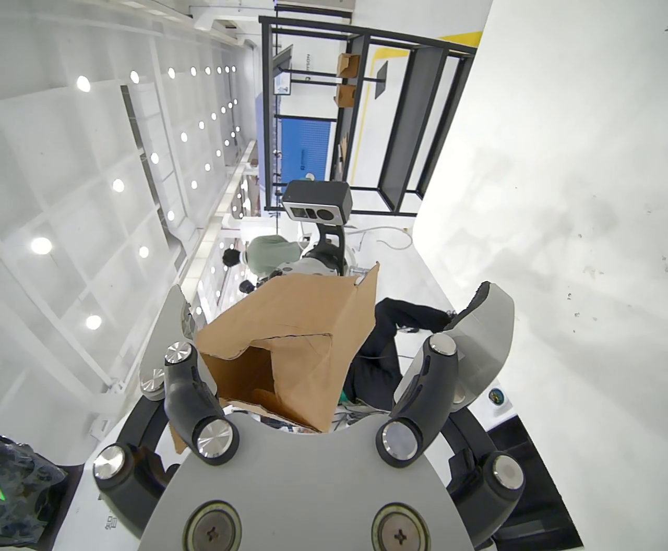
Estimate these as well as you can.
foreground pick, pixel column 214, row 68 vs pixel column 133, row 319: pixel column 133, row 319
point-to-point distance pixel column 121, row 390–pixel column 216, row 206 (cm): 381
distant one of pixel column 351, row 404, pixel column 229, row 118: pixel column 229, row 118
